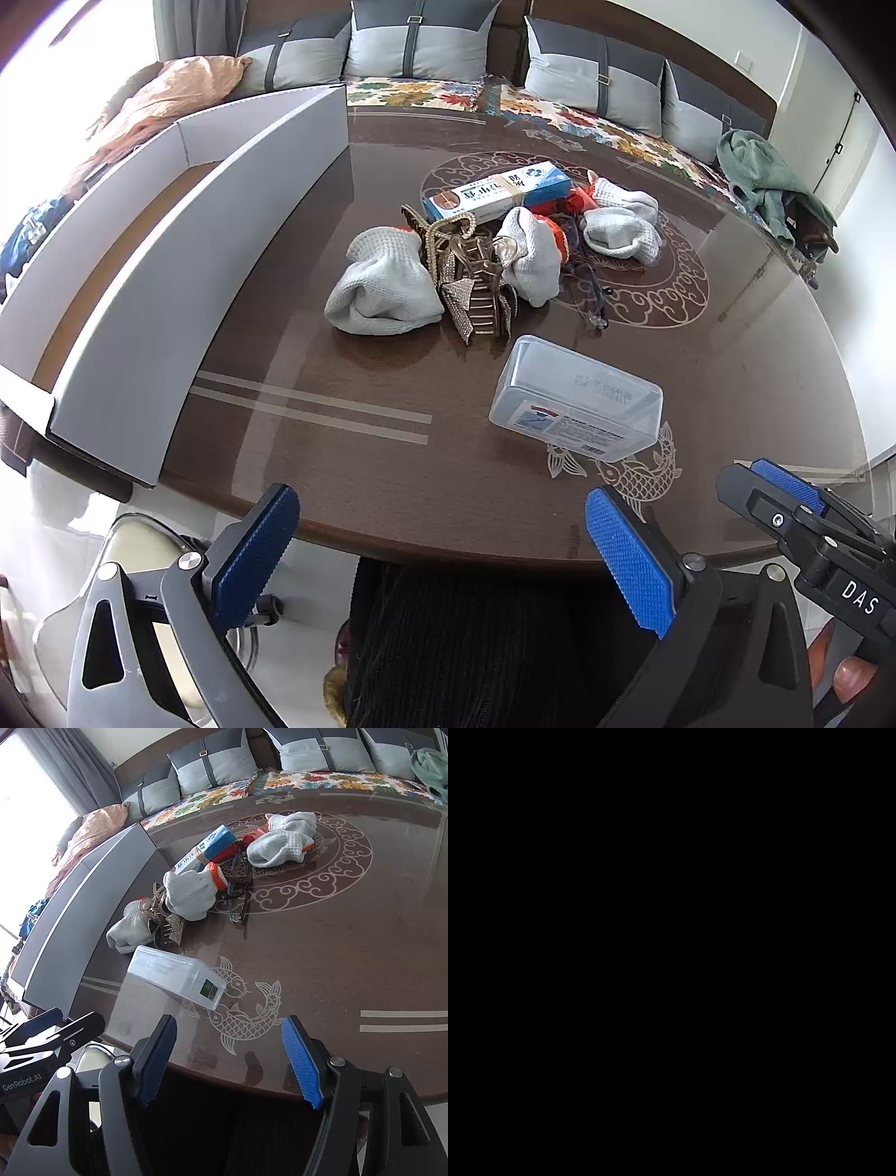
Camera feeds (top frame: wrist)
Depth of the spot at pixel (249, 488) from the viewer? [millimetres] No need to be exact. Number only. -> 179
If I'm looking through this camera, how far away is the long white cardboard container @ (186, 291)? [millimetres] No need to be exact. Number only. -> 181
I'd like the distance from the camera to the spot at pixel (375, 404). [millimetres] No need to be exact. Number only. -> 212
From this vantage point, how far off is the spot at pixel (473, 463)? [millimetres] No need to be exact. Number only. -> 198
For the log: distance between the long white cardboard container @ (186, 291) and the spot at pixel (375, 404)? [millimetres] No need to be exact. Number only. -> 155
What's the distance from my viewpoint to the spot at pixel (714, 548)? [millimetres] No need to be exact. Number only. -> 173
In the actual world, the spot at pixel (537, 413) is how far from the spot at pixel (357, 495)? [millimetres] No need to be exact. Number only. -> 108
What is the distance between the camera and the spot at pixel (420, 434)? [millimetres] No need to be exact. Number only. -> 204
